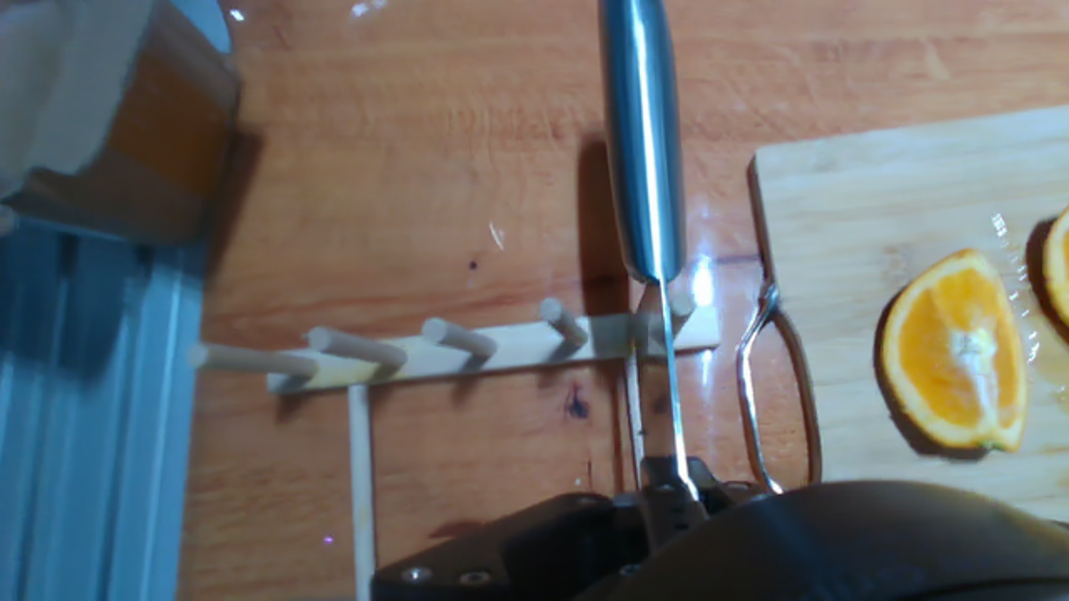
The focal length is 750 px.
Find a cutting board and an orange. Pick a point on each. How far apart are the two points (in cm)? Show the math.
Cutting board: at (877, 199), depth ≈ 34.0 cm
Orange: at (952, 349), depth ≈ 29.5 cm
Gap across the image ≈ 6.5 cm
Depth gap = 34.0 - 29.5 = 4.5 cm
Distance = √(gap across the image² + depth gap²) = √(6.5² + 4.5²) = 7.9 cm
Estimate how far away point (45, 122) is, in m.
0.271
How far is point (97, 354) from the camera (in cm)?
39.0
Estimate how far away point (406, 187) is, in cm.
38.6
